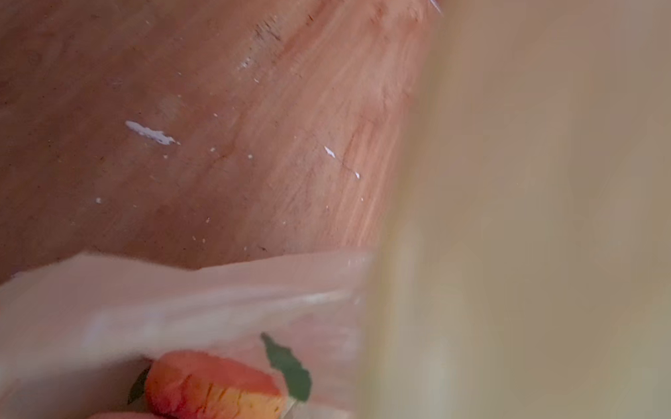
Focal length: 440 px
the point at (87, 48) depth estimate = 30 centimetres
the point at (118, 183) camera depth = 30 centimetres
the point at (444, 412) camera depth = 15 centimetres
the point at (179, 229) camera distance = 31 centimetres
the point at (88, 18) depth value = 30 centimetres
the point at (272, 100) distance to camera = 37 centimetres
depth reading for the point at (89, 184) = 29 centimetres
